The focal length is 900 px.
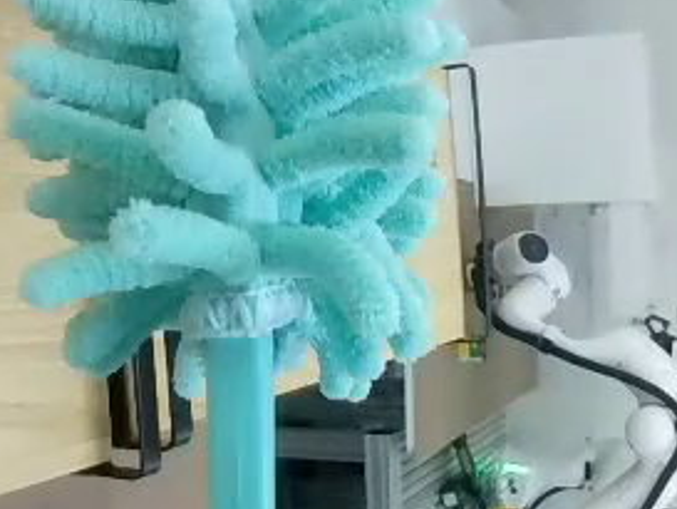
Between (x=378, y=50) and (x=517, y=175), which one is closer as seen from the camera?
(x=378, y=50)

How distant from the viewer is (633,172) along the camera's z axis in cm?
206.8

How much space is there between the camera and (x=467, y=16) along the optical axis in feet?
7.348

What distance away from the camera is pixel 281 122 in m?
0.122

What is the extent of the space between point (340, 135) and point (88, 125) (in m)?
0.033

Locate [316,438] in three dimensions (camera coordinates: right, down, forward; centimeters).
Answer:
(-4.6, 39.6, 193.1)

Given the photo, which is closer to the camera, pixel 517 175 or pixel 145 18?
pixel 145 18

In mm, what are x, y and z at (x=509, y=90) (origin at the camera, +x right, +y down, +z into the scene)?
(422, -406, 2180)

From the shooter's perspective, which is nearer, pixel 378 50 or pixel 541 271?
pixel 378 50

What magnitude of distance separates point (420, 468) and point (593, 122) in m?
0.910

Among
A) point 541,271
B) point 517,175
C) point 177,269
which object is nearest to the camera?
point 177,269

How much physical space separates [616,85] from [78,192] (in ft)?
6.963

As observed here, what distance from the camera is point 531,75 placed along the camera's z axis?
215.7cm

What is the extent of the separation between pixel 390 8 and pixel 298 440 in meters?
1.875

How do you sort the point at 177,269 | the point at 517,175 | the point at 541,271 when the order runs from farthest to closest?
the point at 517,175 → the point at 541,271 → the point at 177,269

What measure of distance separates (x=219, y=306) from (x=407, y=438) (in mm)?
1714

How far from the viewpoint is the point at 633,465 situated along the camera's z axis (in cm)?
173.6

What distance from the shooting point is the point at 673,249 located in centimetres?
310.6

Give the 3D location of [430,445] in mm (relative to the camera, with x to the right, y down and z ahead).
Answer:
(200, 402, 1889)

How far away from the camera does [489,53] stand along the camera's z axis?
2.196m

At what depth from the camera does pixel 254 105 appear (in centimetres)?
12.0

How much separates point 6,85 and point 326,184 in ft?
0.547

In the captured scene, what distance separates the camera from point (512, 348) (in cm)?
252.7
